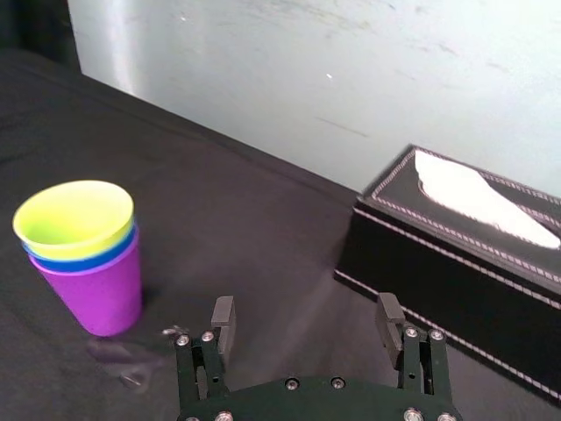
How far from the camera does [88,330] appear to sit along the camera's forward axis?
0.832 ft

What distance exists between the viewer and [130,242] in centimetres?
22.1

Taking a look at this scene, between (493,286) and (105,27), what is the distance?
1146 mm

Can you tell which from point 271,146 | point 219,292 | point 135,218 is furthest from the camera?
point 271,146

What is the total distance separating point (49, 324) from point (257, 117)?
646 mm

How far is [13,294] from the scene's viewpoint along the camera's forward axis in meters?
0.277

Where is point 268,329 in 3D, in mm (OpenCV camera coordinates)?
(-12, 91, 278)

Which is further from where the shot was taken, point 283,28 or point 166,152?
point 283,28

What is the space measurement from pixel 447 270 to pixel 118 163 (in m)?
0.392

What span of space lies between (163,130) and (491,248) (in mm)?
452

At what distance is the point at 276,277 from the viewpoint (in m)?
0.319

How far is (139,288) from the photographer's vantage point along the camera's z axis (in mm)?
266

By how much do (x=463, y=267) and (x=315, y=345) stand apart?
124 mm

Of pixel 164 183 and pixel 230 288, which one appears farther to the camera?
pixel 164 183

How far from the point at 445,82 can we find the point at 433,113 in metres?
0.053

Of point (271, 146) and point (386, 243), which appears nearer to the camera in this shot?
point (386, 243)

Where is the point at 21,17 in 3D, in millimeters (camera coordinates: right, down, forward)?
(-541, -408, 707)

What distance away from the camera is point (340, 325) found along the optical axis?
28.7 centimetres

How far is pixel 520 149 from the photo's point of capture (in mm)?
529

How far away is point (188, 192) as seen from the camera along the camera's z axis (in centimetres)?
40.5

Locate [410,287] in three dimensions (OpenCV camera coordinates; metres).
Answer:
(0.101, 0.057, 0.276)

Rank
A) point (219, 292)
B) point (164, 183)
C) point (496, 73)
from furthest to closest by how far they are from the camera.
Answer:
point (496, 73)
point (164, 183)
point (219, 292)

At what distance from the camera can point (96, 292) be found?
21.6 centimetres
